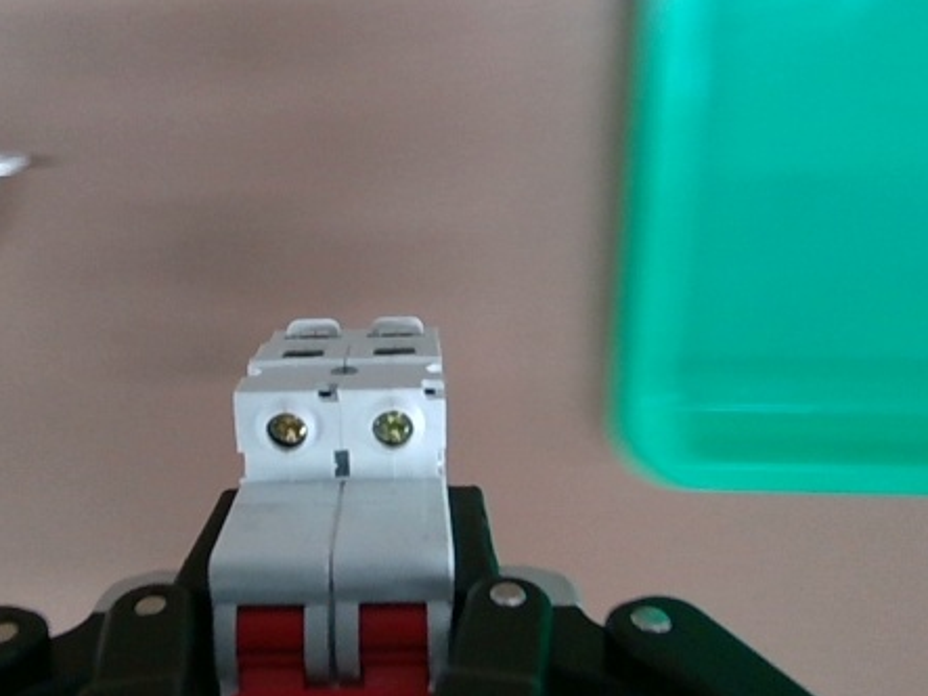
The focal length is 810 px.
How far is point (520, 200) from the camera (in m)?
0.342
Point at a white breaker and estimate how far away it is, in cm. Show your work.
Position in the image: (336, 529)
Edge pixels: (231, 511), (447, 499)
Apparent size = √((447 − 231)² + (511 − 499)²) = 216 px
True size ≈ 3.5 cm
Depth = focal length × true size ÷ apparent size = 810 × 3.5 ÷ 216 = 13.1 cm
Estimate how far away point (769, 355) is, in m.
0.358
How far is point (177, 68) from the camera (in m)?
0.332
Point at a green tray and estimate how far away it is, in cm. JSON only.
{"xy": [843, 294], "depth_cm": 34.7}
